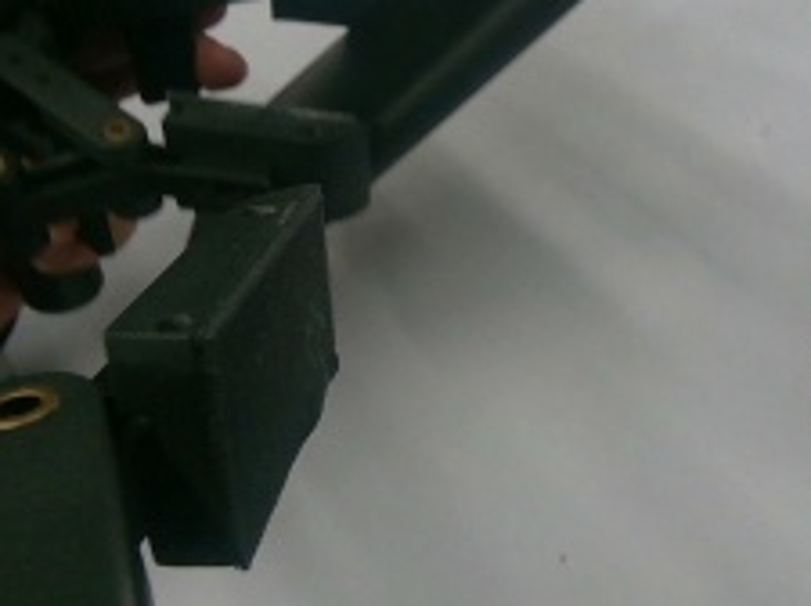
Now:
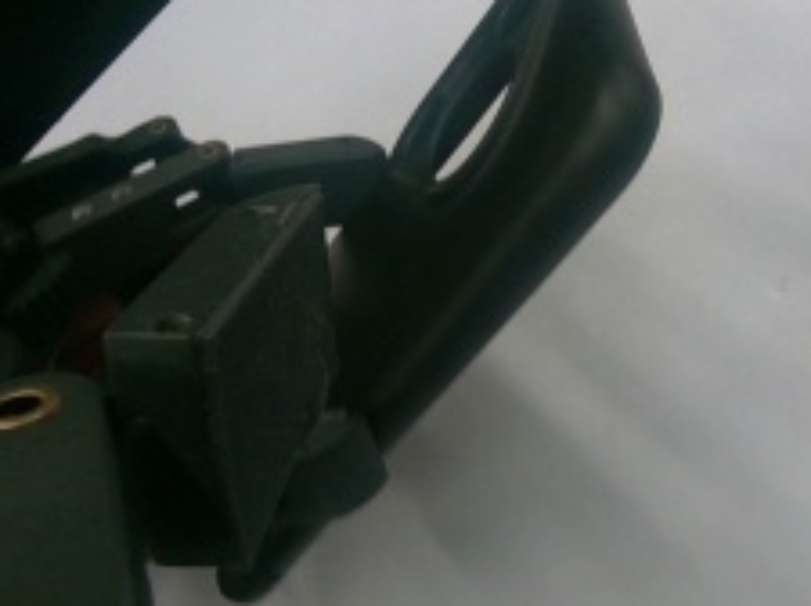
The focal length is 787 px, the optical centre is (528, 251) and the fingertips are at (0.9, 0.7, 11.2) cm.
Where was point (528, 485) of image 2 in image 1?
[493, 272]
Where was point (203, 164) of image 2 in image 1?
out of view
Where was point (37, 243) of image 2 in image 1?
out of view
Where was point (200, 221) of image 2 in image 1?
out of view
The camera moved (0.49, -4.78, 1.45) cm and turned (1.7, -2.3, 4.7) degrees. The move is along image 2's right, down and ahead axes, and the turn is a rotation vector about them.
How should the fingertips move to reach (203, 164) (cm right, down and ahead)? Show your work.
Match in image 1: out of view, so can't triangulate
Depth by eye ≈ 19.4 cm
Right of the camera = (x - centre x) * depth / focal length = (203 - 528) * 19.4 / 787 = -8.0 cm
Down from the camera = (y - centre y) * depth / focal length = (164 - 251) * 19.4 / 787 = -2.1 cm
Offset = (right, down, depth) - fingertips = (-8.0, -2.1, 19.4) - (0.9, 0.7, 11.2) = (-8.9, -2.8, 8.2) cm
Between the fingers? no
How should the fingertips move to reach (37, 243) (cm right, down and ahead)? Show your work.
Match in image 1: out of view, so can't triangulate
Depth by eye ≈ 18.0 cm
Right of the camera = (x - centre x) * depth / focal length = (37 - 528) * 18.0 / 787 = -11.2 cm
Down from the camera = (y - centre y) * depth / focal length = (243 - 251) * 18.0 / 787 = -0.2 cm
Offset = (right, down, depth) - fingertips = (-11.2, -0.2, 18.0) - (0.9, 0.7, 11.2) = (-12.1, -0.9, 6.8) cm
Between the fingers? no
